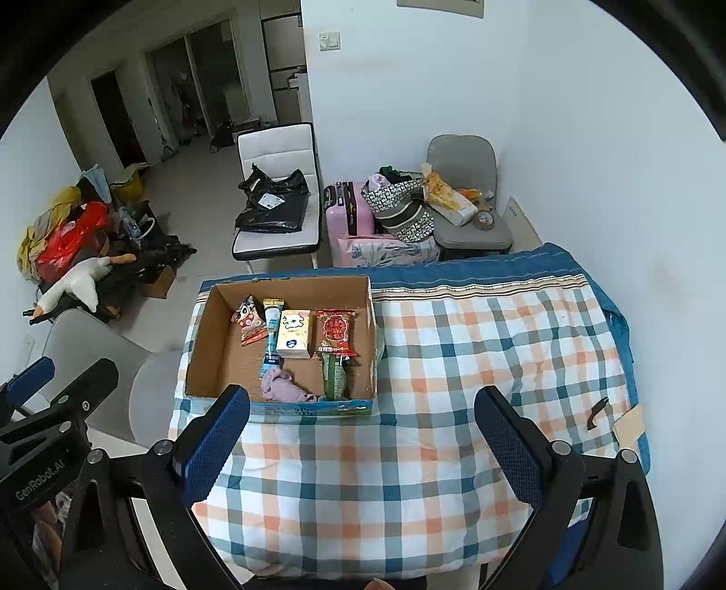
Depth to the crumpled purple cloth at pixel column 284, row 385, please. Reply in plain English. Its depth is about 0.486m.
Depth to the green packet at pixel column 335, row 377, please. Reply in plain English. Its depth is about 0.480m.
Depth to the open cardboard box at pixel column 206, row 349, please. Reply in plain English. Its depth is about 0.499m.
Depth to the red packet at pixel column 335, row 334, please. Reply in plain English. Its depth is about 0.557m.
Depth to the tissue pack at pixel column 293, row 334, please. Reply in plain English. Its depth is about 0.545m.
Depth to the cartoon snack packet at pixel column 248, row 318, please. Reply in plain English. Its depth is about 0.555m.
